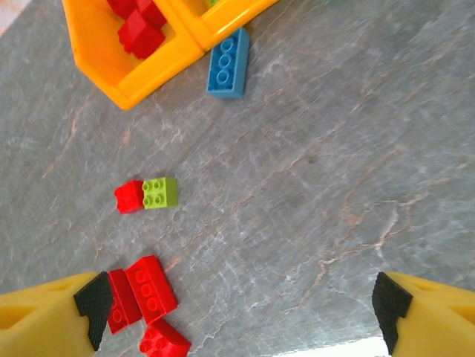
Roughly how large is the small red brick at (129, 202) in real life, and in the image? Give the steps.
True size ~ 3.6 cm
Opposite edges: (128, 182), (130, 213)
Apparent size = sqrt((130 - 128)**2 + (213 - 182)**2) = 31 px
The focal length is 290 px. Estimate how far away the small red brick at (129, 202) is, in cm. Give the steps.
Distance = focal length * true size / apparent size = 290 * 3.6 / 31 = 33.7 cm
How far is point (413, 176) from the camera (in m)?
0.225
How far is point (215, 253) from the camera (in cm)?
29.9
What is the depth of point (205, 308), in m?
0.300
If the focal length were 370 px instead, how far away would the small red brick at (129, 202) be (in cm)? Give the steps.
Distance = focal length * true size / apparent size = 370 * 3.6 / 31 = 43.0 cm
